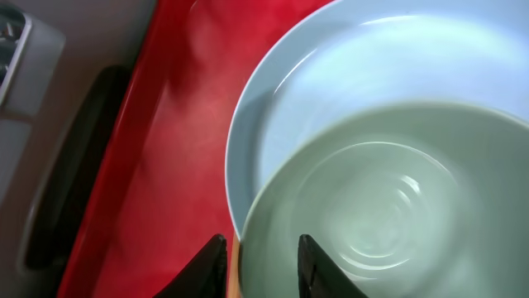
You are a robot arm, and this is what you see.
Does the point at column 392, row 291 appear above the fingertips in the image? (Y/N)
N.

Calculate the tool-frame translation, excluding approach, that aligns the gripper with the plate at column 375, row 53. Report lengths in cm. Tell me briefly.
The gripper should go 6.1 centimeters right and 5.8 centimeters up.

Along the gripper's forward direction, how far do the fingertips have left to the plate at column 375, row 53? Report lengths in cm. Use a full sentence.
To be level with the plate at column 375, row 53, the gripper must still advance 8.1 centimeters.

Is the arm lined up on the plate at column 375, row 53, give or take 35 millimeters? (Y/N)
N

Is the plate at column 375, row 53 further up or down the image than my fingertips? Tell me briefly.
In the image, the plate at column 375, row 53 appears further up.

